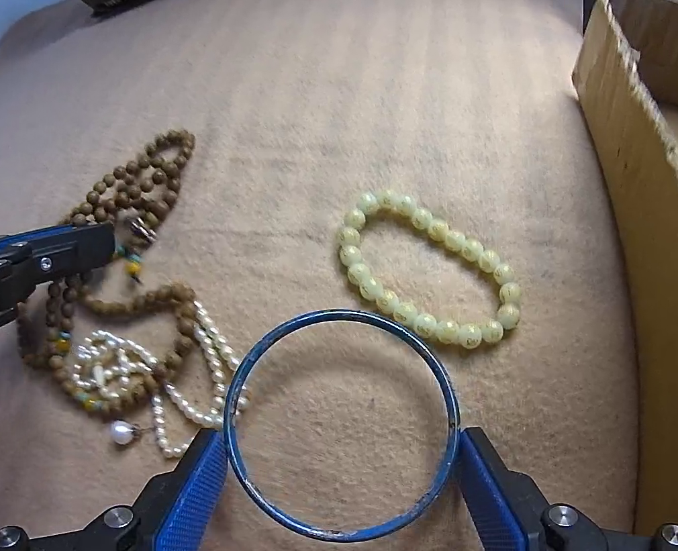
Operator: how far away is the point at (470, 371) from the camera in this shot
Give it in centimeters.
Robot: I'd say 12.6 centimeters.
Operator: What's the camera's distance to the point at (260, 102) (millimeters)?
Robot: Around 195 millimeters.
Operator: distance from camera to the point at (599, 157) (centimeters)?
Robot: 14.7 centimeters or so.
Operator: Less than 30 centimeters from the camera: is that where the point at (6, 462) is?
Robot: yes
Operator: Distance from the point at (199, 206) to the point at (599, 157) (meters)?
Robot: Looks like 0.175 meters.
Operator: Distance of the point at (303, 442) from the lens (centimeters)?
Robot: Approximately 12.5 centimeters.
